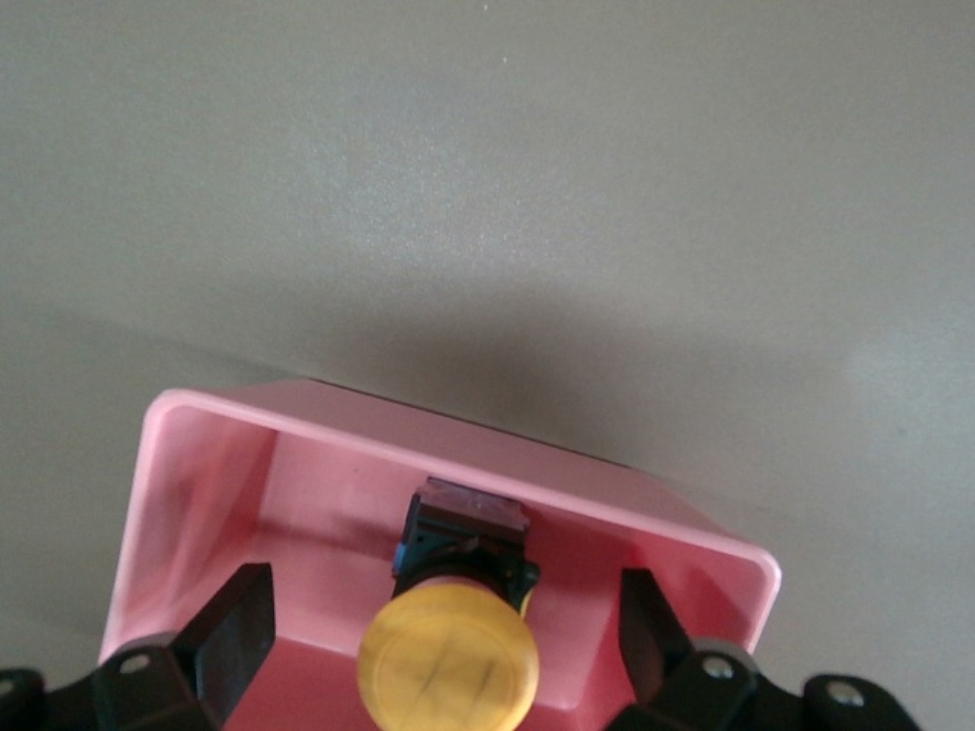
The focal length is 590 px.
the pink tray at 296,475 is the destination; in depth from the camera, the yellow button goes farther
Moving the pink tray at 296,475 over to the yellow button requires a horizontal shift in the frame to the right.
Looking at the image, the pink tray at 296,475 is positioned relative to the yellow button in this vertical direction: up.
